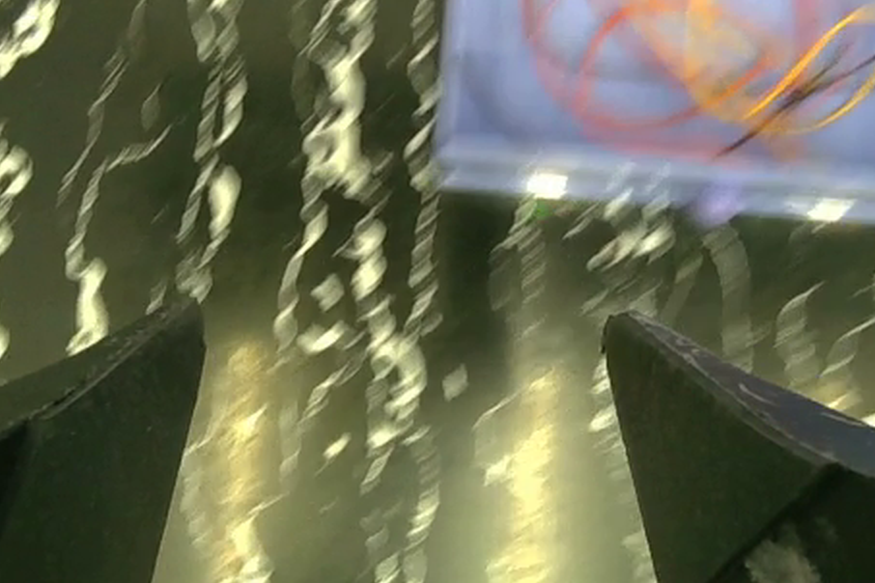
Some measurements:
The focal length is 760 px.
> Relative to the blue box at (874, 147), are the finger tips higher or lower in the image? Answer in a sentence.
The finger tips are lower in the image.
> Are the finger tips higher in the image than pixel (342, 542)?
Yes.
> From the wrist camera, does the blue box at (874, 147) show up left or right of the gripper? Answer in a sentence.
Relative to the gripper, the blue box at (874, 147) is on the right.
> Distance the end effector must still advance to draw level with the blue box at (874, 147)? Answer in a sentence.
Along the gripper's pointing direction, the blue box at (874, 147) lies ahead of the fingertips by 16.2 centimetres.
